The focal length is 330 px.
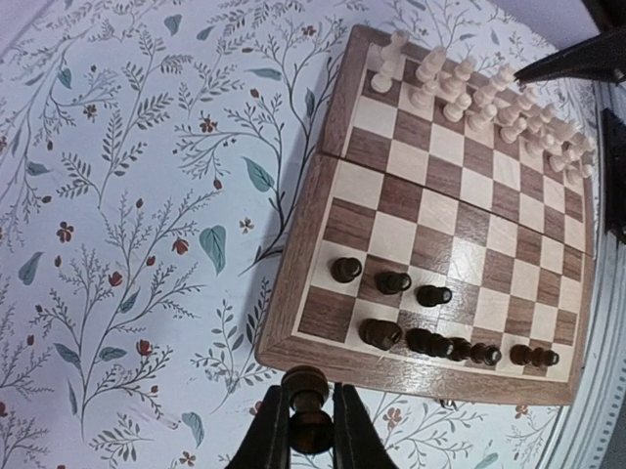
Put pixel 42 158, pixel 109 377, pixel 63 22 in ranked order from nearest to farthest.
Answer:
pixel 109 377 < pixel 42 158 < pixel 63 22

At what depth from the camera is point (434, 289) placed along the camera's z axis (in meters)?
0.195

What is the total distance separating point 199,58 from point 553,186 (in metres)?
0.343

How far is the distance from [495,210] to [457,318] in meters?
0.091

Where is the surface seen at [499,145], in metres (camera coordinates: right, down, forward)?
(0.163, -0.073, 0.251)

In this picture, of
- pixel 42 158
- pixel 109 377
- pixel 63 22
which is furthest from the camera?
pixel 63 22

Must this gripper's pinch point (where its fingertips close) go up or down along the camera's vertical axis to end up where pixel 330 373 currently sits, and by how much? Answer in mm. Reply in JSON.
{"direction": "down", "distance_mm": 38}

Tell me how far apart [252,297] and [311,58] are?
210 millimetres

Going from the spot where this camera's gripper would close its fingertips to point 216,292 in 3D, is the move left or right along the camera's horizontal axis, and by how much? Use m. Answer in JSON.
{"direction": "left", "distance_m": 0.064}

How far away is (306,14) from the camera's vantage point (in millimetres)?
285

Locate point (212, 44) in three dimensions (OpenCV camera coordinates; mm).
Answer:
(-89, -169, 263)

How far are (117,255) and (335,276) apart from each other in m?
0.156

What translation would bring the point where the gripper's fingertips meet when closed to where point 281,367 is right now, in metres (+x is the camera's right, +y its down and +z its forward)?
(-0.018, 0.033, 0.098)

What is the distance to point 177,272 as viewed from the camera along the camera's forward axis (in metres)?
0.219

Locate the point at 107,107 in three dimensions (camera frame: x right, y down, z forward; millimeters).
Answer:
(-174, -105, 237)

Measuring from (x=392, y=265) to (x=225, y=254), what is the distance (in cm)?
11.4

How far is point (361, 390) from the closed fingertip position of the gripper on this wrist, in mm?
144

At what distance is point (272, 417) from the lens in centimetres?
7.3

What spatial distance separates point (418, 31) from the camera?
30.1 centimetres

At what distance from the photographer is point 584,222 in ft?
0.821

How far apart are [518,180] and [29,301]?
415 millimetres

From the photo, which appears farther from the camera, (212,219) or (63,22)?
(63,22)

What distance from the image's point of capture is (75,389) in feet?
0.616

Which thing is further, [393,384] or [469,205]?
[469,205]

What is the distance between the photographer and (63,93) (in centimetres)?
23.5

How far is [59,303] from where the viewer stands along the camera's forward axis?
20.0 cm
